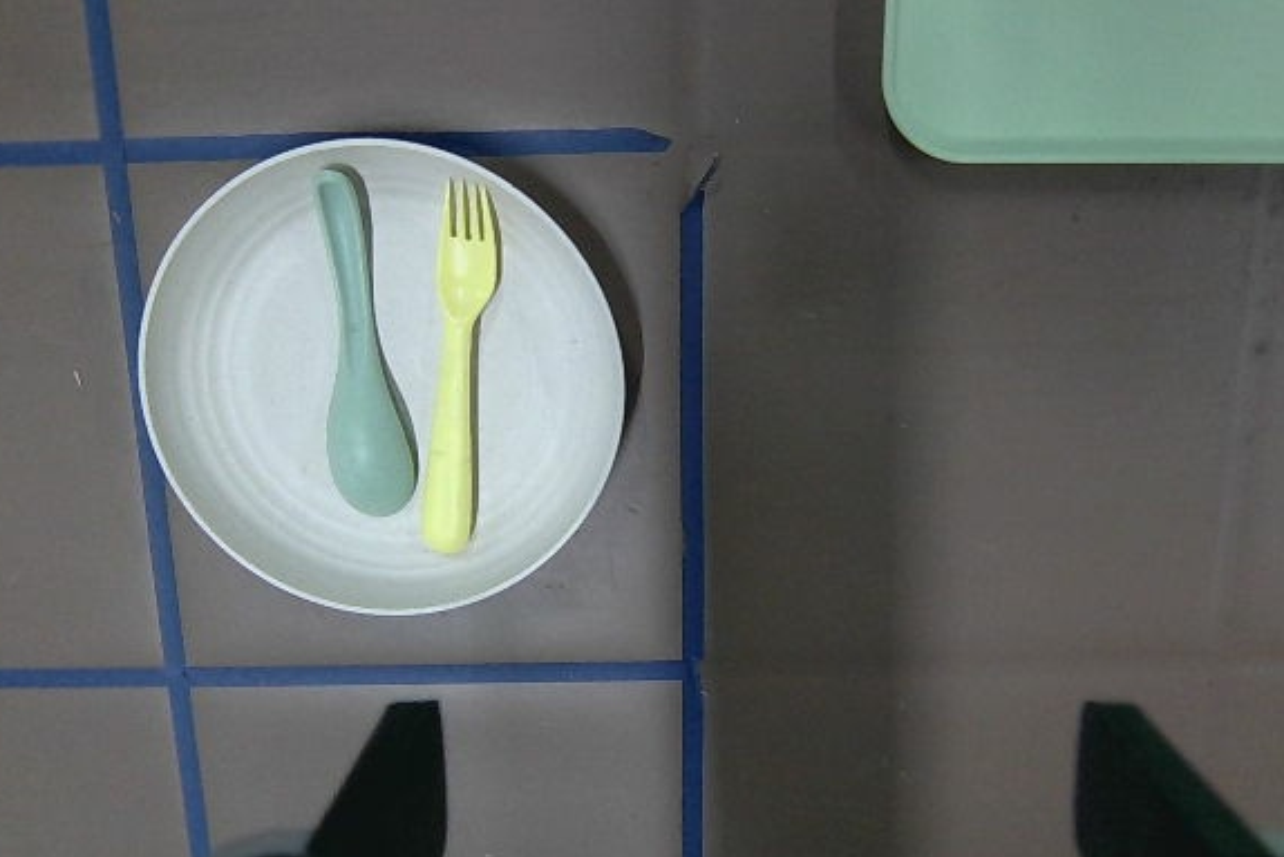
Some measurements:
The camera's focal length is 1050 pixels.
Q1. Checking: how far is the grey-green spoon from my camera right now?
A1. 452 mm.

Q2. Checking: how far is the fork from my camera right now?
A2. 432 mm.

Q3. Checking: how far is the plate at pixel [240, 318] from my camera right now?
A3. 447 mm.

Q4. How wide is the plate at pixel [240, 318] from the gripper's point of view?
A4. 200 mm.

